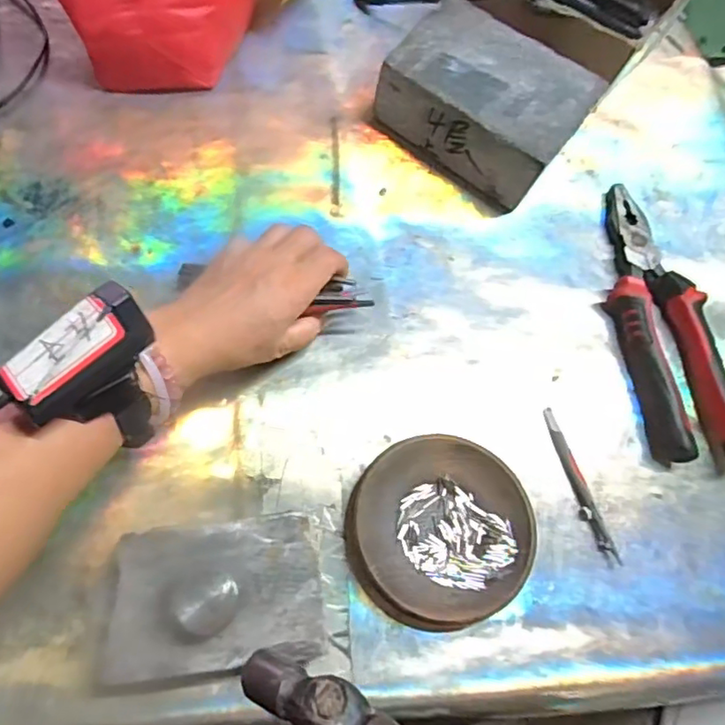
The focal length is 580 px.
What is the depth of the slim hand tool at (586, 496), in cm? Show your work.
Opposite edges: (543, 408), (615, 563)
True span parallel to the image plane ≈ 11.3 cm
Span in pixels = √((615 - 543)² + (563 - 408)²) = 171 px
Distance = focal length · true span / span in pixels = 580 · 11.3 / 171 = 38.3 cm
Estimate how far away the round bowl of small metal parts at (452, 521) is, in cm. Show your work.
Opposite edges: (442, 433), (442, 632)
True span parallel to the image plane ≈ 12.7 cm
Span in pixels = 632 - 433 = 199 px
Distance = focal length · true span / span in pixels = 580 · 12.7 / 199 = 37.0 cm
